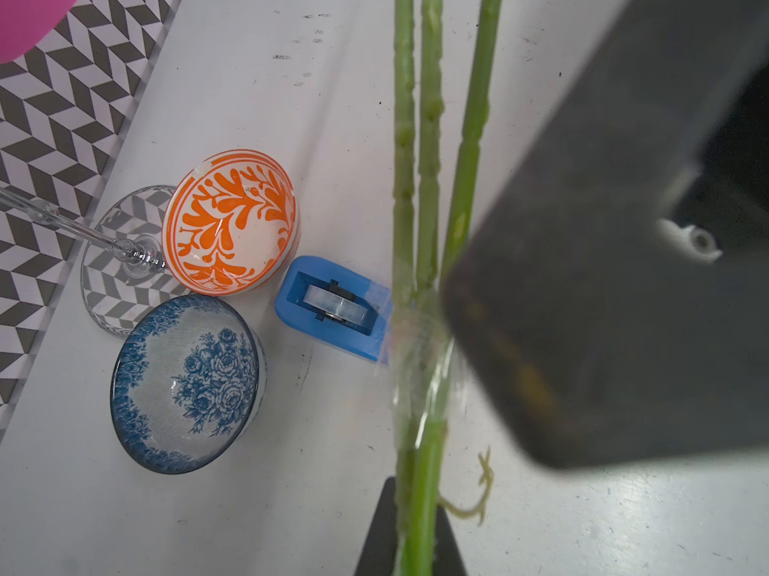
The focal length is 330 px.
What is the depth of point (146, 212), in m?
0.330
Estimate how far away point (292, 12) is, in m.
0.373
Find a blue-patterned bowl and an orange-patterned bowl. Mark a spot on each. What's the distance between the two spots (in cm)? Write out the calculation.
Blue-patterned bowl: at (188, 381), depth: about 27.9 cm
Orange-patterned bowl: at (230, 220), depth: about 29.1 cm
Difference in the image plane: about 13.2 cm
Depth difference = 29.1 - 27.9 = 1.2 cm
Straight-line distance = sqrt(difference in the image plane^2 + depth difference^2) = sqrt(13.2^2 + 1.2^2) = 13.3 cm
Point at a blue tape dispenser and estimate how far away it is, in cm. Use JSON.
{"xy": [331, 309], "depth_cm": 24.5}
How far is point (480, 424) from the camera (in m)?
0.253
